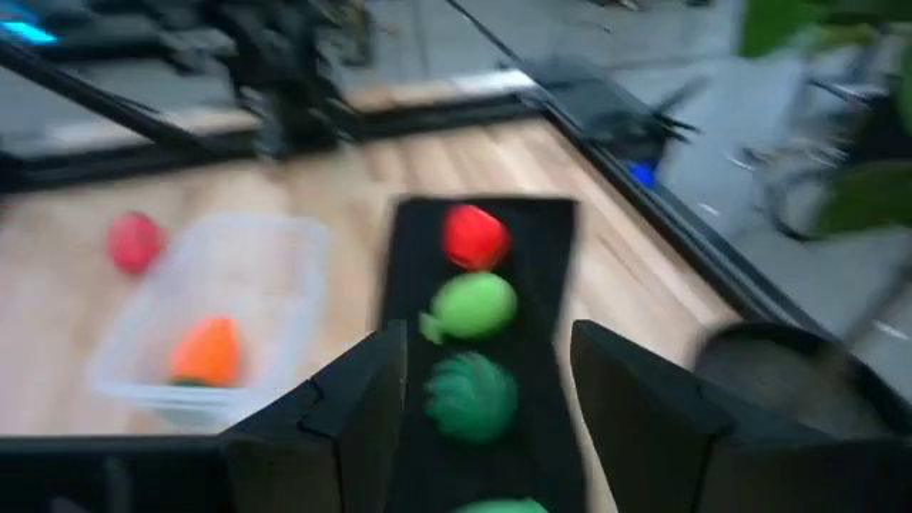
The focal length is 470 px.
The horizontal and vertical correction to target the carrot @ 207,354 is 20 cm left and 13 cm down.
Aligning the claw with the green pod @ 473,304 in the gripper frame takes 1 cm right and 12 cm down.
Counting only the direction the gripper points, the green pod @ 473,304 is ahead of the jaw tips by 26 cm.
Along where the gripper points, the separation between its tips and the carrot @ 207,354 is 21 cm.
